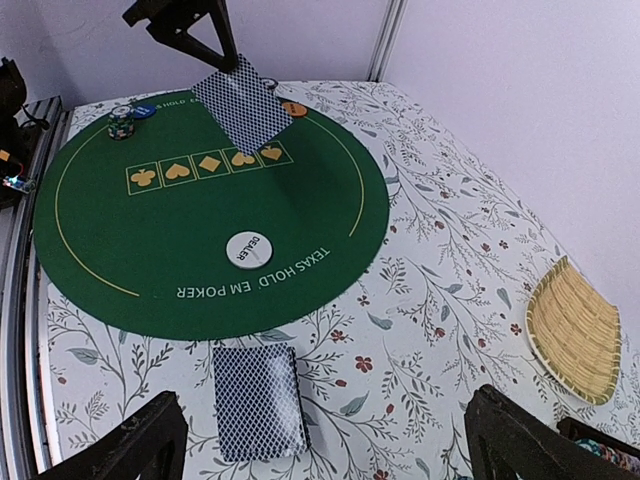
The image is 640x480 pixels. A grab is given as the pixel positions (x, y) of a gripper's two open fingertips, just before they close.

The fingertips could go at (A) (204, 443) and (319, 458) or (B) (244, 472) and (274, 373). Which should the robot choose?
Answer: A

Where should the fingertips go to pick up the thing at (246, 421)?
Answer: [[203, 407], [311, 399]]

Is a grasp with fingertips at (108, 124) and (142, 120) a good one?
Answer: Yes

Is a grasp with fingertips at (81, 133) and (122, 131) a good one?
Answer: No

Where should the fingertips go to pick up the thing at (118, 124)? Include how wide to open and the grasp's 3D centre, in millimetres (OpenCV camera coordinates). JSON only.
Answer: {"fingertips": [[100, 134], [143, 120]], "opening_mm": 73, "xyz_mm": [-302, -168, 437]}

